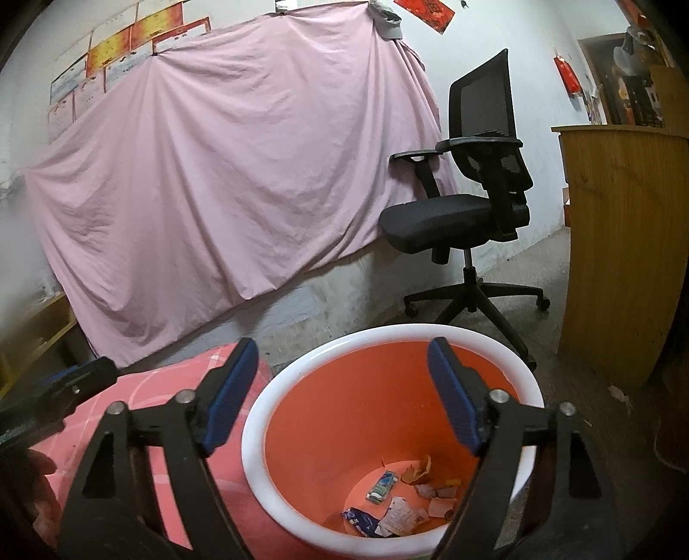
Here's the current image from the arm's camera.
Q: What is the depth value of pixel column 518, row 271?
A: 47.7 inches
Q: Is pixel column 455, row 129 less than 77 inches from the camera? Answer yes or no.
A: yes
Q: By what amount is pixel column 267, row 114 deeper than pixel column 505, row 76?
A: 14.3 inches
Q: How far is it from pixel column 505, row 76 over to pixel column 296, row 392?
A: 35.2 inches
